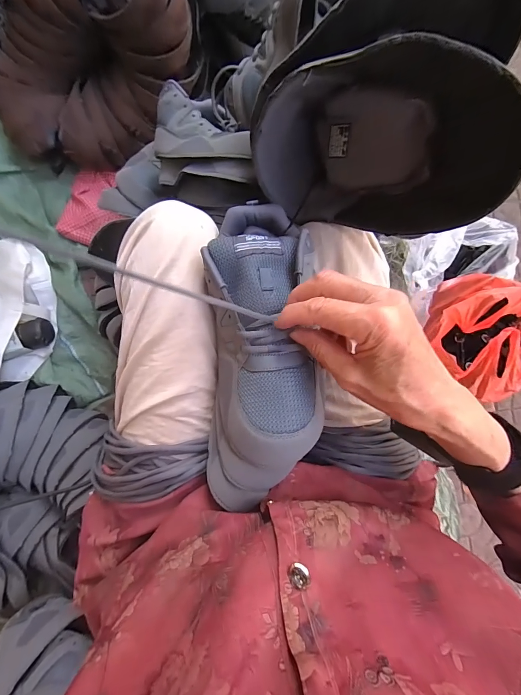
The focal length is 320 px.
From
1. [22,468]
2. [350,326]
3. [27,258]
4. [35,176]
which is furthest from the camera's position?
[35,176]

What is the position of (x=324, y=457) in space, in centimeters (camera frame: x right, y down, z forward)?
(6.6, 11.4, 33.6)

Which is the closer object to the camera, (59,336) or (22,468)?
(22,468)

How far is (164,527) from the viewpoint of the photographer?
11.54 inches

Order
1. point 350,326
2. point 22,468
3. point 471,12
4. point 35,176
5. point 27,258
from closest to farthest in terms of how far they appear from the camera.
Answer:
point 350,326 → point 471,12 → point 22,468 → point 27,258 → point 35,176

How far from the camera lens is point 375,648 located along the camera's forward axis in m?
0.169

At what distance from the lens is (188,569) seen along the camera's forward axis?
0.237 metres

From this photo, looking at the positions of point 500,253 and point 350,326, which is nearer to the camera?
point 350,326

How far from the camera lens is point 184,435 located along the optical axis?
0.323 m

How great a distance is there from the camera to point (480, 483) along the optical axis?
0.241 m

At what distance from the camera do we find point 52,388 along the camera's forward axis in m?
0.634

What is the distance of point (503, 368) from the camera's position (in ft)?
2.189

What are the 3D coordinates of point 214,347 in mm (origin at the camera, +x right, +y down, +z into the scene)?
(-48, 0, 332)

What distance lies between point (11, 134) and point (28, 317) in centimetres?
36.2

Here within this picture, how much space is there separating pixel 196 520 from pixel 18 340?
1.963ft

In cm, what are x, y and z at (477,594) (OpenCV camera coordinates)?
(12.8, 14.6, 19.1)

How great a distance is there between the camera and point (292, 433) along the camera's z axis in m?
0.254

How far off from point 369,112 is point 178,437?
0.349 m

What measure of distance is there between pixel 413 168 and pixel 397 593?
1.048ft

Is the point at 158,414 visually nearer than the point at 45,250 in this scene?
Yes

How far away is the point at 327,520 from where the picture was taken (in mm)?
237

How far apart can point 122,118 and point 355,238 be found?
582 millimetres

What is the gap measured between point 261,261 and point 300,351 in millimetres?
86
